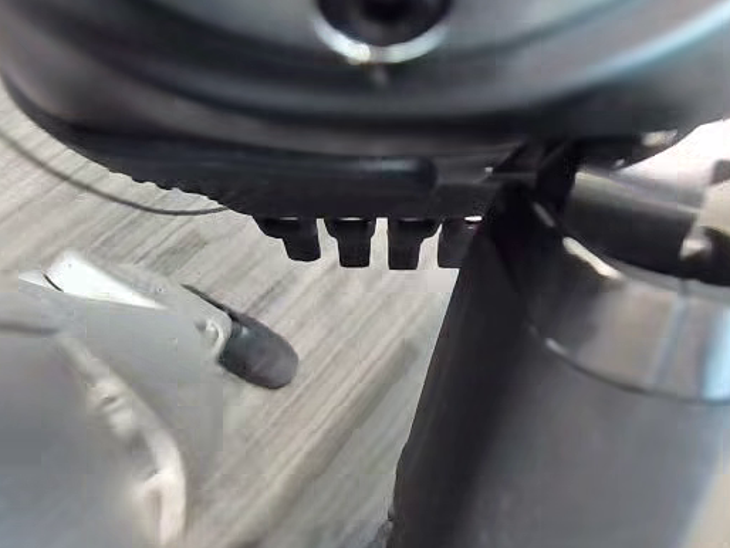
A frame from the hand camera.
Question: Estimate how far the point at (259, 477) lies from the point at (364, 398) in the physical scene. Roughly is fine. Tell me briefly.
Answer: About 16 cm.

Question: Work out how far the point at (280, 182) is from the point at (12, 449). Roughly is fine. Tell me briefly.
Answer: roughly 14 cm

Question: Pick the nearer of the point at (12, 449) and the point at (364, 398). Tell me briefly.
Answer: The point at (12, 449), by the look of it.

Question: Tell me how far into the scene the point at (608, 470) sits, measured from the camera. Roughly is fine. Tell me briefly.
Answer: Roughly 5 cm.

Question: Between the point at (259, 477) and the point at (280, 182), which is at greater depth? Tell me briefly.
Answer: The point at (259, 477) is further.

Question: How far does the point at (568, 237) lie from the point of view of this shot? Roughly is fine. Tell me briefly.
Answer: 5 cm from the camera.

